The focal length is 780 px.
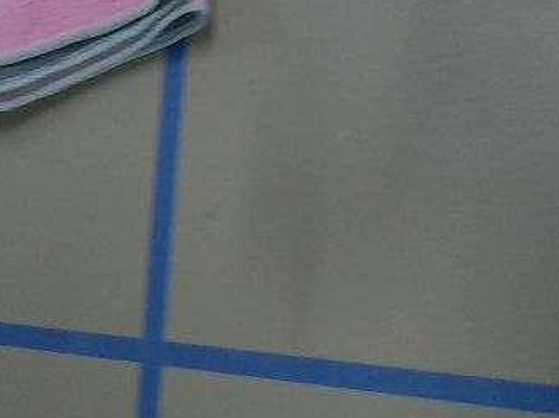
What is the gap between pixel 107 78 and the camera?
1.107ft

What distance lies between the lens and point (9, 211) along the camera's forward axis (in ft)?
1.134

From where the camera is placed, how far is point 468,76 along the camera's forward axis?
0.286 m

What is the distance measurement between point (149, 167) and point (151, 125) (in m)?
0.018

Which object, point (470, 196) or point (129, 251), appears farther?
point (129, 251)

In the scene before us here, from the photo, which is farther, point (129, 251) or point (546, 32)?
point (129, 251)

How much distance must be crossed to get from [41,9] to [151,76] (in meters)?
0.054

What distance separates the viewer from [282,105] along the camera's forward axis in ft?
1.013

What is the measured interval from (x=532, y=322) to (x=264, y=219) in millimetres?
107

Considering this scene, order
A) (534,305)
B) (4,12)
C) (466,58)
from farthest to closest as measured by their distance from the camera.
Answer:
(4,12)
(466,58)
(534,305)

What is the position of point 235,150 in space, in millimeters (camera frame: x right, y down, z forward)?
(-17, -23, 313)

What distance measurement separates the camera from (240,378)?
29.8cm

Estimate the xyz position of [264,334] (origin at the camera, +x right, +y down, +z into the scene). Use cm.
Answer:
(-0.6, 4.8, 29.8)

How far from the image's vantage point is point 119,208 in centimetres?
32.7

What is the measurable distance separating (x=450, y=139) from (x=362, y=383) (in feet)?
0.312

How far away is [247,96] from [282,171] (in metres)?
0.034

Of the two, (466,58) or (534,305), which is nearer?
(534,305)

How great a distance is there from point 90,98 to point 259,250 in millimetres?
103

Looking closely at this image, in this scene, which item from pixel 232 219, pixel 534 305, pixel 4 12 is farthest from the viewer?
pixel 4 12

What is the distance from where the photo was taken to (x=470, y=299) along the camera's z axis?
274 millimetres

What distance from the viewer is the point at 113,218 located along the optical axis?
0.327 metres

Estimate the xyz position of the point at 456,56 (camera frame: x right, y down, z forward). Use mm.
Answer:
(65, -56, 288)

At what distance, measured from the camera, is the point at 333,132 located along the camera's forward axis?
30.0 cm
